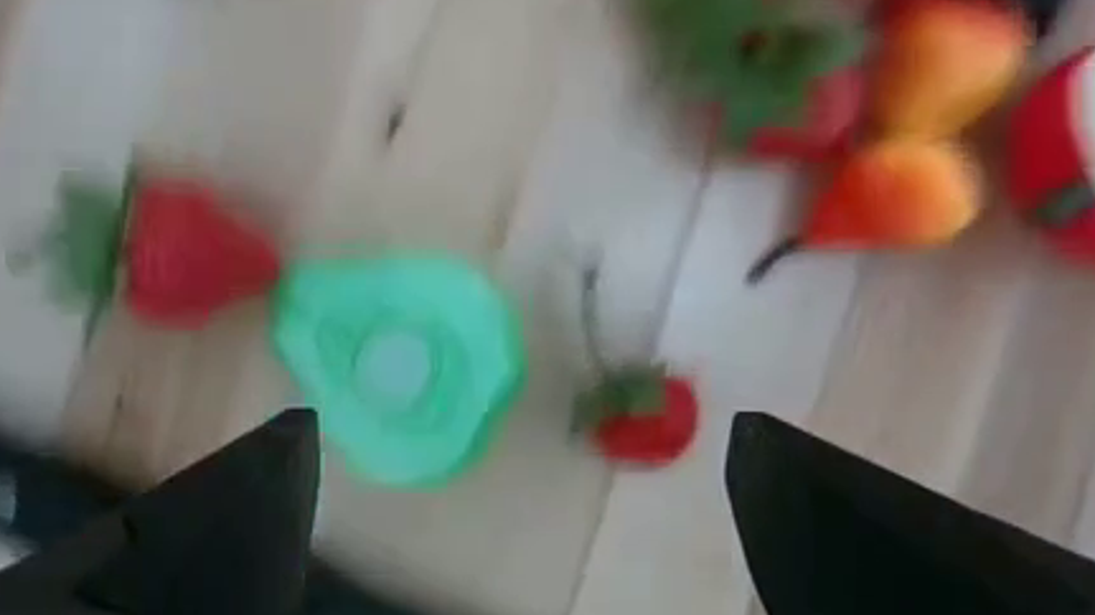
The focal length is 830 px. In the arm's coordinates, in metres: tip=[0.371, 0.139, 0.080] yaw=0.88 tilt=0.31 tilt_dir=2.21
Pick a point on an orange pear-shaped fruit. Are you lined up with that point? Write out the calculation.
Orange pear-shaped fruit: at (900, 199)
Where the gripper would land: (478, 376)
Gap right in the picture ≈ 0.094 m
Gap up in the picture ≈ 0.037 m
Picture right, in the arm's axes = (cos(yaw), sin(yaw)) = (cos(0.88), sin(0.88)) = (0.637, 0.771)
Picture up, in the arm's axes = (-sin(yaw), cos(yaw)) = (-0.771, 0.637)
Move = gap right * picture right + gap up * picture up = 0.094 * (0.637, 0.771) + 0.037 * (-0.771, 0.637) = (0.031, 0.096) m
New position = tip + move = (0.371, 0.139) + (0.031, 0.096) = (0.402, 0.235) m
Length of the move = sqrt(0.031^2 + 0.096^2) = 0.101 m
Lined up (within 0.02 m)? 0.101 >= 0.02, so no
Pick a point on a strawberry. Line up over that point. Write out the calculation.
Strawberry: at (636, 412)
Where the gripper would land: (478, 376)
Gap right in the picture ≈ 0.039 m
Gap up in the picture ≈ -0.011 m
Picture right, in the arm's axes = (cos(yaw), sin(yaw)) = (cos(0.88), sin(0.88)) = (0.637, 0.771)
Picture up, in the arm's axes = (-sin(yaw), cos(yaw)) = (-0.771, 0.637)
Move = gap right * picture right + gap up * picture up = 0.039 * (0.637, 0.771) + (-0.011) * (-0.771, 0.637) = (0.033, 0.023) m
New position = tip + move = (0.371, 0.139) + (0.033, 0.023) = (0.404, 0.162) m
Length of the move = sqrt(0.033^2 + 0.023^2) = 0.040 m
Lined up already (within 0.02 m)? 0.040 >= 0.02, so no
